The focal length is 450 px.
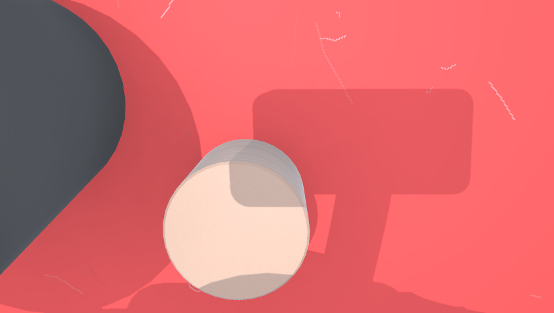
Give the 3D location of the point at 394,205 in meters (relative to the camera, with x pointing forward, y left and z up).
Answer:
(0.148, -0.038, -0.016)

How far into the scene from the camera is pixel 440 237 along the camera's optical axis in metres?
0.150

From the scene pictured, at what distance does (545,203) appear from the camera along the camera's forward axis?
0.147 m

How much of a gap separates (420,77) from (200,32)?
6.9 centimetres

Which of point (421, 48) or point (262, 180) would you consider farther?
point (421, 48)

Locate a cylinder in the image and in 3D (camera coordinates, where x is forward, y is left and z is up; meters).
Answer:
(238, 221), at (0.113, 0.010, -0.016)

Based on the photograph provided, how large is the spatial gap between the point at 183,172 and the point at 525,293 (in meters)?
0.122

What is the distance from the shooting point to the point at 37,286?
0.510 ft

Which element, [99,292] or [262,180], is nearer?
[262,180]

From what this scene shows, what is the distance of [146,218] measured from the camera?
5.90 inches

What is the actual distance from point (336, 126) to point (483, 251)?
0.214 ft

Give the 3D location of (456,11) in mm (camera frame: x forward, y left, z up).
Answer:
(135, -54, 43)

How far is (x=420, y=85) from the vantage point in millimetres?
140

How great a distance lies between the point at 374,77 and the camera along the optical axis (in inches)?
5.49

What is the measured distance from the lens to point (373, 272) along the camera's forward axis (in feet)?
0.501

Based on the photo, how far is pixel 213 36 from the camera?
0.452 ft

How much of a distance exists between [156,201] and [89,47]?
0.054 metres
